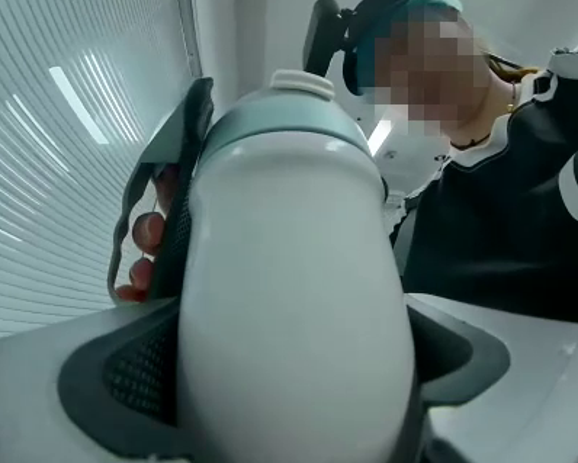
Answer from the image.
Input: Does the spot at pixel (241, 32) lie farther from the camera than the spot at pixel (201, 42)?
A) No B) Yes
Output: B) Yes
Input: Does the spot at pixel (176, 51) lie farther from the camera than the spot at pixel (205, 48)?
A) Yes B) No
Output: B) No
Input: Does the spot at pixel (299, 13) lie farther from the camera than the spot at pixel (273, 60)?
A) Yes B) No
Output: B) No
Input: how far away is the spot at pixel (127, 142) from the camera in this shot
A) 567 mm B) 906 mm
Output: A) 567 mm
Input: Taking depth into account, what's the distance between the spot at pixel (273, 60) and the spot at pixel (205, 48)?
A) 491 mm B) 1055 mm
Output: B) 1055 mm
Input: Estimate how far the spot at pixel (127, 142) lies from the spot at pixel (176, 51) in the physical scene.
A) 570 mm B) 273 mm
Output: A) 570 mm
